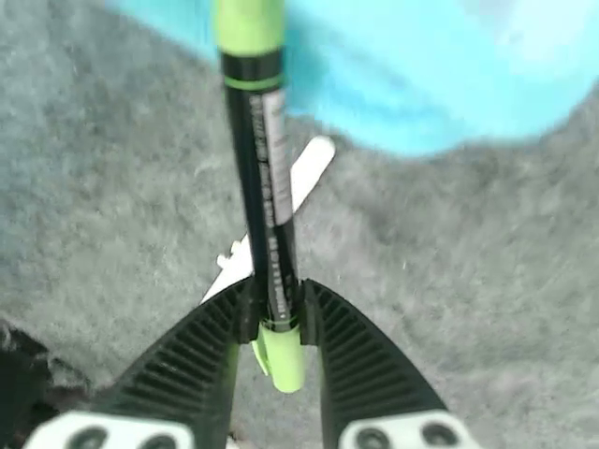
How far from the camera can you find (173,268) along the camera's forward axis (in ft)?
0.695

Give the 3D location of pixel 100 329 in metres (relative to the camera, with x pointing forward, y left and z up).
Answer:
(0.237, 0.116, -0.059)

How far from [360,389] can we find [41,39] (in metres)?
0.168

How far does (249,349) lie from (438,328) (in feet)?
0.339

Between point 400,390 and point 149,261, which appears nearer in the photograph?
point 400,390

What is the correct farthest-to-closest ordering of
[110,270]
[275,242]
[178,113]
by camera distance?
1. [110,270]
2. [178,113]
3. [275,242]

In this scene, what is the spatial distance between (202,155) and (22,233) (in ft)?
0.340

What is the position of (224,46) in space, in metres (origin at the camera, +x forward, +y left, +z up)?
(0.079, 0.015, 0.033)

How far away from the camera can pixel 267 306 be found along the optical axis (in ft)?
0.397

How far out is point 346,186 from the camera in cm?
18.2

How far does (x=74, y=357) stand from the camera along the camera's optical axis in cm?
25.1

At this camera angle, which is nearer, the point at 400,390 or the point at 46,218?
the point at 400,390

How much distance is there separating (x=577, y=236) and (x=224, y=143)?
0.160 metres

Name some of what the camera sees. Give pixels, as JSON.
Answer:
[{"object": "pouch", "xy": [450, 75]}]

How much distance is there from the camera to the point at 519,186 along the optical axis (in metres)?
0.178

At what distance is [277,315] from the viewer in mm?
122

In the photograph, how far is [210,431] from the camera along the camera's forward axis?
79mm

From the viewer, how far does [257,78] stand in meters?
0.081
